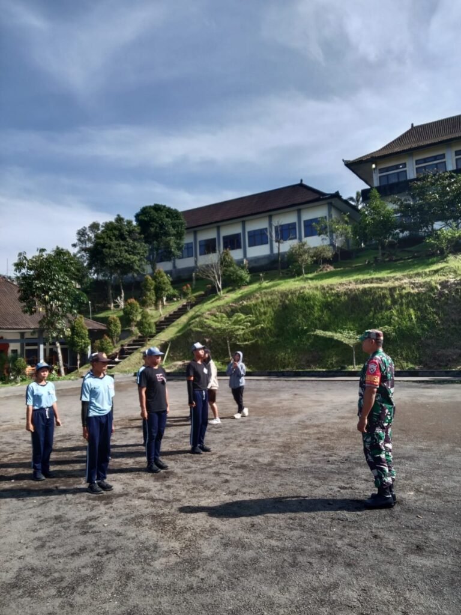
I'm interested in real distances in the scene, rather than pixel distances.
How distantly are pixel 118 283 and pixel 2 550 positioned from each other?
40315mm

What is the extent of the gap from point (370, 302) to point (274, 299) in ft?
19.1

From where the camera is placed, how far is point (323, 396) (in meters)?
14.1

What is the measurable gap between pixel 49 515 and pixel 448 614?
402 cm

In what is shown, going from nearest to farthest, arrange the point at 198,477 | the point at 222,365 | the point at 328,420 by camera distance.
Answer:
the point at 198,477, the point at 328,420, the point at 222,365

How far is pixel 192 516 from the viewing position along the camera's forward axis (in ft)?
15.0

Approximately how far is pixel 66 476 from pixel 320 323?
18.9m

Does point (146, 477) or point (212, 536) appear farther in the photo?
point (146, 477)

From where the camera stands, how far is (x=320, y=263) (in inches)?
1265

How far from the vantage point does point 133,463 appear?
6.81 m

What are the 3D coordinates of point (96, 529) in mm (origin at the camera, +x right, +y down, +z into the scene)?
(-1359, 2257, 4355)

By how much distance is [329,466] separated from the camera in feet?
20.4

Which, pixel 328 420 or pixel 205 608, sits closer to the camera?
pixel 205 608

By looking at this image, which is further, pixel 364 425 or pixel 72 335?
pixel 72 335

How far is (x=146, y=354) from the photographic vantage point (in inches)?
258

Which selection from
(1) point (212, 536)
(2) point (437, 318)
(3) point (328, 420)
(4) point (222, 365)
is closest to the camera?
(1) point (212, 536)

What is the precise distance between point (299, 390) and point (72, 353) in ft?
62.9

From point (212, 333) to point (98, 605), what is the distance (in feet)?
74.7

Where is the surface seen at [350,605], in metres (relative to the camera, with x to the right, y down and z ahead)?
(0.83, 2.06, 2.95)

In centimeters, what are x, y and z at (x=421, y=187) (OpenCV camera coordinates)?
(1222, -768, 2744)

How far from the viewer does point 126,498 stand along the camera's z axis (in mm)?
5211

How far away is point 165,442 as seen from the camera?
8164 mm

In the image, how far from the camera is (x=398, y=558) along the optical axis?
3.54 meters
